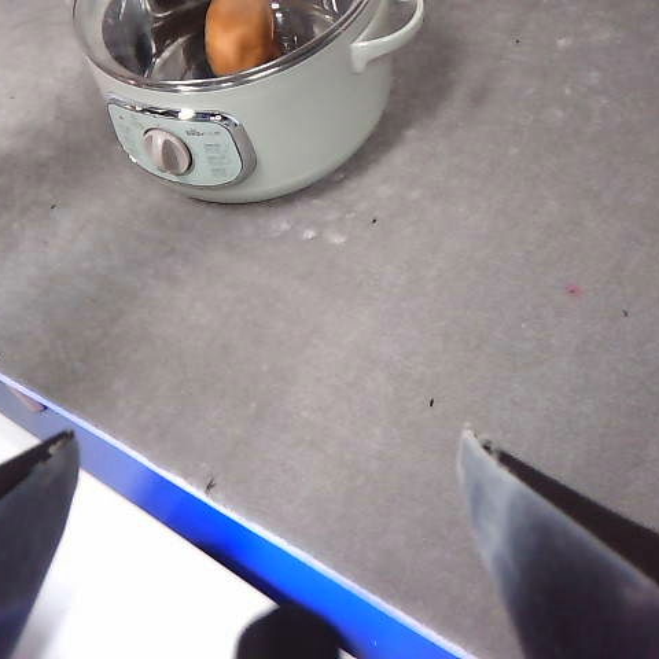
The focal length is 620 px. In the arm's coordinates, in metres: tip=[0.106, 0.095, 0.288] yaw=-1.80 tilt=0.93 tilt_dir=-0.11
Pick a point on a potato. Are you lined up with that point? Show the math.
Potato: pixel (239, 33)
Going straight down, the gripper lands at: (349, 616)
Gap right in the image: about -0.059 m
Gap up in the image: about 0.411 m
Image right, in the arm's axes = (cos(yaw), sin(yaw)) = (cos(-1.80), sin(-1.80)) = (-0.227, -0.974)
Image up, in the arm's axes = (-sin(yaw), cos(yaw)) = (0.974, -0.227)
Move = gap right * image right + gap up * image up = -0.059 * (-0.227, -0.974) + 0.411 * (0.974, -0.227) = (0.414, -0.036) m
New position = tip + move = (0.106, 0.095) + (0.414, -0.036) = (0.520, 0.059) m
Length of the move = sqrt(0.414^2 + (-0.036)^2) = 0.416 m
Lined up (within 0.02 m)? 0.416 >= 0.02, so no
